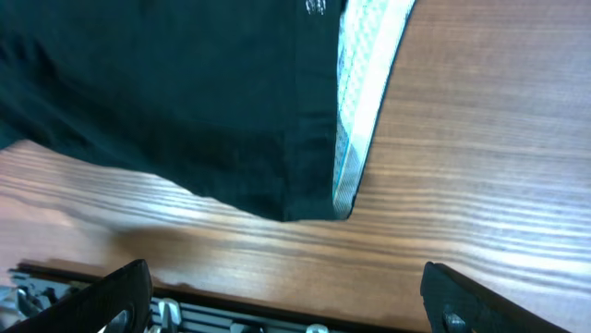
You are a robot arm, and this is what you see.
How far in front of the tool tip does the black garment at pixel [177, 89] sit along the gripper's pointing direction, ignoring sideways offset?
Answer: 24.1 cm from the fingertips.
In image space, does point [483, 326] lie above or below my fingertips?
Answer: Point [483, 326] appears below the fingertips in the picture.
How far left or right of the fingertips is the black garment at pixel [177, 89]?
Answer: Maybe 12.0 cm to the left.
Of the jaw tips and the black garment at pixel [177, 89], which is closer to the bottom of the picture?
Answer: The jaw tips are closer to the bottom edge than the black garment at pixel [177, 89].
